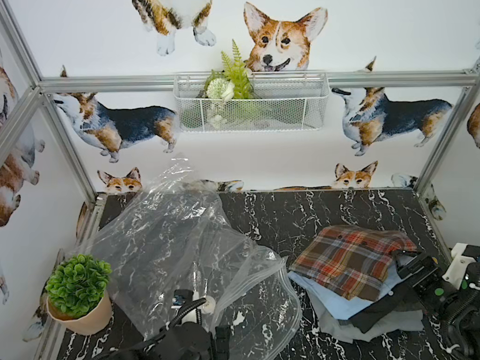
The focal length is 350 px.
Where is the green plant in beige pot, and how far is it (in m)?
(79, 299), 0.825 m
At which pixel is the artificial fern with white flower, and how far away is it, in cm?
(233, 82), 83.2 cm
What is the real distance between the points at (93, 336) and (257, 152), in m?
0.725
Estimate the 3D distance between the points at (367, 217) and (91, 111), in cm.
93.0
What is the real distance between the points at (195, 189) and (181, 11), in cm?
57.8
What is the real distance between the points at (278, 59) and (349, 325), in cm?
71.5
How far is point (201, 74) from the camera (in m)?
0.905
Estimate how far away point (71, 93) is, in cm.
97.7
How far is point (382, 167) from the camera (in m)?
1.223
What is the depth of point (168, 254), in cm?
107.4
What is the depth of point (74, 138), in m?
1.086
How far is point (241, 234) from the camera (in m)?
1.123
